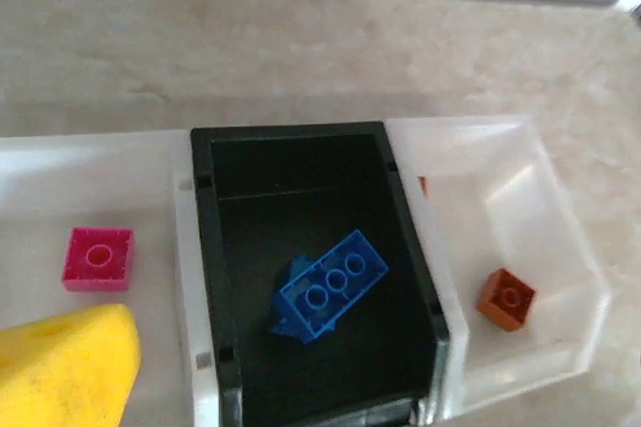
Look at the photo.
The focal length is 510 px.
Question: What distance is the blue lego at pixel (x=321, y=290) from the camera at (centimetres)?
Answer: That's 28.6 centimetres.

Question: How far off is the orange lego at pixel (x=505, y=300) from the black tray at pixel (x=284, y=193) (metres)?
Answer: Straight line: 0.178 metres.

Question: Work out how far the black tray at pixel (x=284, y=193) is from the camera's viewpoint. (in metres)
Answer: Approximately 0.364 metres.

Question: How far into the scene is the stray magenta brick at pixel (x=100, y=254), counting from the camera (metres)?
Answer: About 0.288 metres from the camera.

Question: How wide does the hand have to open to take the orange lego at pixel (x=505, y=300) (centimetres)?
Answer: I'd put it at 3.6 centimetres.

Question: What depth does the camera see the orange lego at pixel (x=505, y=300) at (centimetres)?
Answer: I'd estimate 37.0 centimetres.

